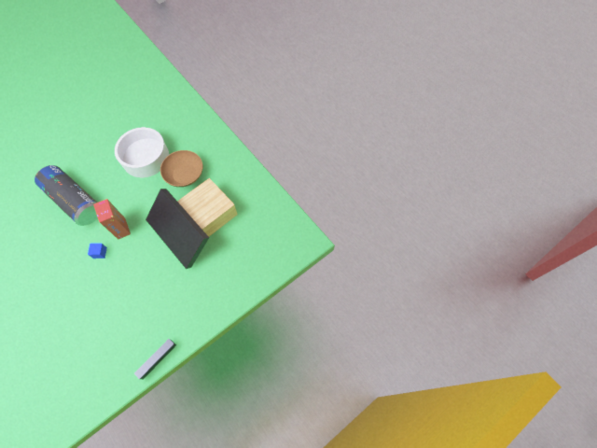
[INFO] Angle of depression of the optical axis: 65°
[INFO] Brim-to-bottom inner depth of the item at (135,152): 3.0 cm
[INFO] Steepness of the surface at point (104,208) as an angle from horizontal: 1°
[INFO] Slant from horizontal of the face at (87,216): 90°
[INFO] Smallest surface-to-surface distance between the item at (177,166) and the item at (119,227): 10.0 cm
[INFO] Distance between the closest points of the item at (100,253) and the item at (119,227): 2.3 cm
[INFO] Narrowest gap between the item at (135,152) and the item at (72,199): 8.2 cm
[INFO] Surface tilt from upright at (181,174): 90°
